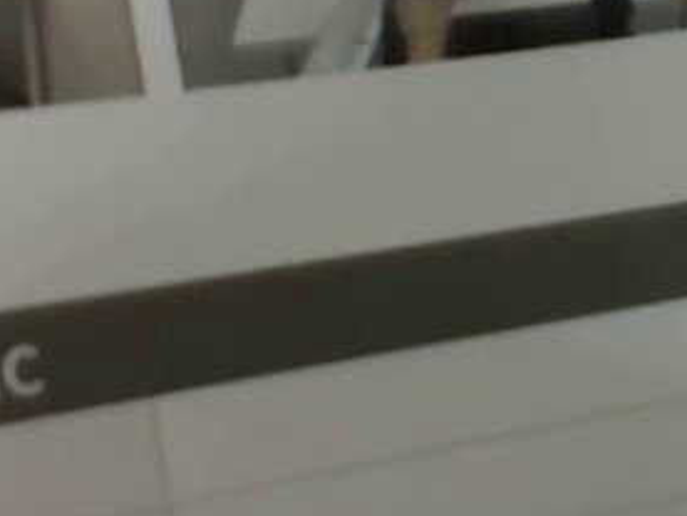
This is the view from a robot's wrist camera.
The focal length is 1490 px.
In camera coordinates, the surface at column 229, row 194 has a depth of 10.4cm.
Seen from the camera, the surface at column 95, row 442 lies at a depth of 10.4cm.
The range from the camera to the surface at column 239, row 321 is 10.4cm.
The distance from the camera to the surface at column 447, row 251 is 10.7cm.
